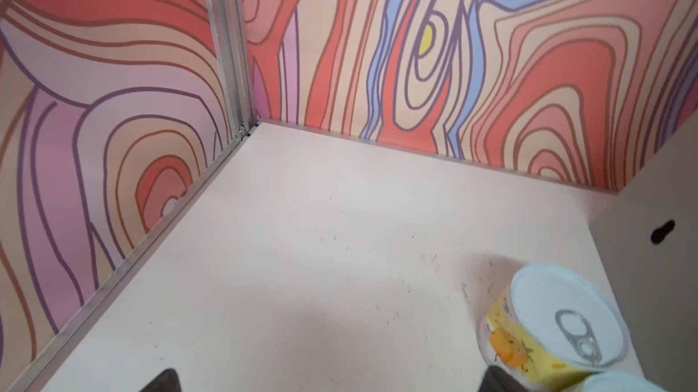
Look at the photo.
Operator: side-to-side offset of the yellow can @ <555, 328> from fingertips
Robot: 0.157 m right
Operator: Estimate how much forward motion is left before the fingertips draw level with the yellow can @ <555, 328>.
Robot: 0.088 m
